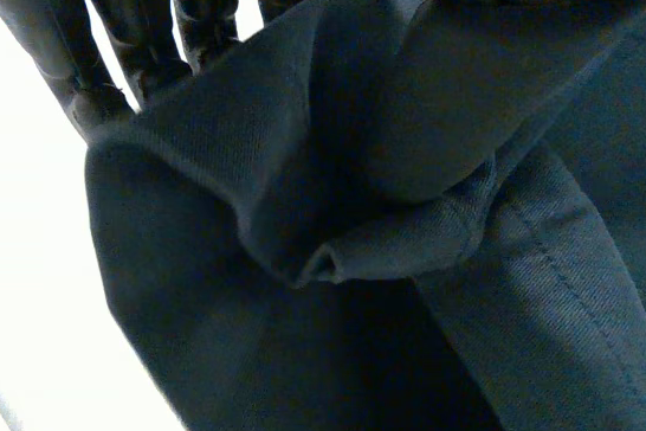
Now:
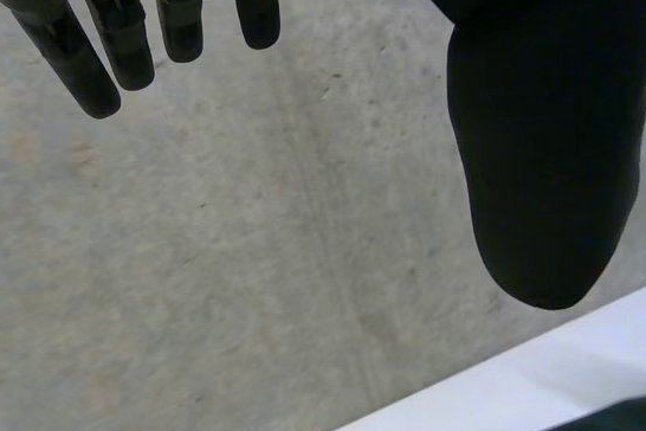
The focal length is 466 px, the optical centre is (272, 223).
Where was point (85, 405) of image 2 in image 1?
out of view
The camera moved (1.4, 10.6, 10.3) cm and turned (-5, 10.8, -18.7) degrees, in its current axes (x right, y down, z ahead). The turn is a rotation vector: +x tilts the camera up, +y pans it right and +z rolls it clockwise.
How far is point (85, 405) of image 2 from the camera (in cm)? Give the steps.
In image 1: out of view, so can't triangulate
Estimated depth ≈ 51.8 cm
